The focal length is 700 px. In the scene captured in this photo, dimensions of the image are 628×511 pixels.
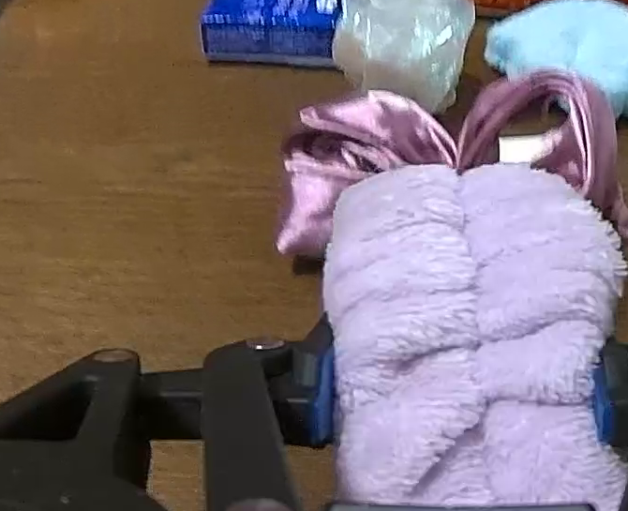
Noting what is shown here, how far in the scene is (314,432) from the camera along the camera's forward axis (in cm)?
10.8

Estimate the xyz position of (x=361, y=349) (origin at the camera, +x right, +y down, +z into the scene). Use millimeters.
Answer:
(8, 16, 120)

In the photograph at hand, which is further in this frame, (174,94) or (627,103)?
(174,94)

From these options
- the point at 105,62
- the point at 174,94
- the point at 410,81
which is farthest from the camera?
the point at 105,62

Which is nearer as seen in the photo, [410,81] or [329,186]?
[329,186]

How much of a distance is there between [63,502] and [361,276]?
74 mm

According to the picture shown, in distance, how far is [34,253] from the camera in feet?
0.801

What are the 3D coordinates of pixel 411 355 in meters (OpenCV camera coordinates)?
(0.016, 0.017, 0.117)

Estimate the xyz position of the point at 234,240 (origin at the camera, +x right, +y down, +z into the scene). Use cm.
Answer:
(-2.8, -0.5, 24.8)

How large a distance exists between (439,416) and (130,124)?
9.31 inches

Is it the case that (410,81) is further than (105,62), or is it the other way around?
(105,62)

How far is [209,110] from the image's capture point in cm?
31.5

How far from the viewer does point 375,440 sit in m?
0.113

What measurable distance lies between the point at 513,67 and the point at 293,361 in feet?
0.766

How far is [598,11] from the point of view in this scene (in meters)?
0.305

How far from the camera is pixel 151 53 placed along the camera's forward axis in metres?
0.358

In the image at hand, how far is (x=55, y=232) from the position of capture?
25.3 centimetres

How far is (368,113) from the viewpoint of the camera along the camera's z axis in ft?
0.730

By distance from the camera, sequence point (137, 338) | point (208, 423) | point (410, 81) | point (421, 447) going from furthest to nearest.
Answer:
point (410, 81)
point (137, 338)
point (421, 447)
point (208, 423)

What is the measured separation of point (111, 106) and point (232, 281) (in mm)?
136

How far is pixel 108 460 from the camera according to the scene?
0.080m

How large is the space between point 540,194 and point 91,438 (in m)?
0.092

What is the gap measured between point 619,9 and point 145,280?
0.833ft
